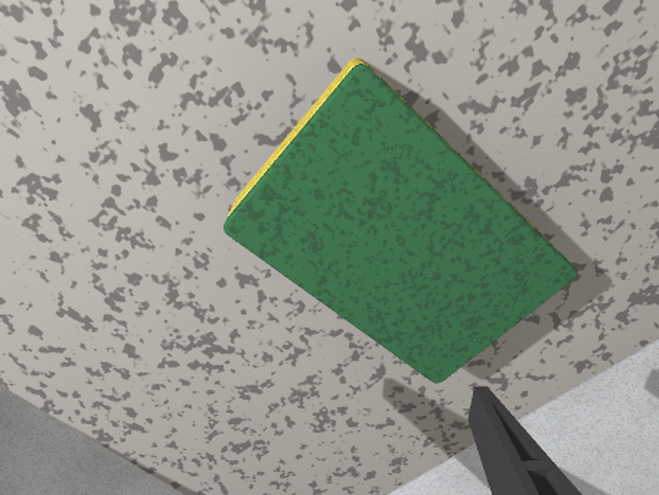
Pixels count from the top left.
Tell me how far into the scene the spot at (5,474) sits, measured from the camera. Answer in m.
0.258
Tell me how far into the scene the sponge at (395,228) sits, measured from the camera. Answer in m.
0.160
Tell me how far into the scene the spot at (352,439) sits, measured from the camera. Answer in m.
0.246
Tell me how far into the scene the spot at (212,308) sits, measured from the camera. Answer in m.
0.206
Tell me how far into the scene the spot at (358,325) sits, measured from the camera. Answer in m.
0.178
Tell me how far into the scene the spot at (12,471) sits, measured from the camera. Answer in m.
0.257
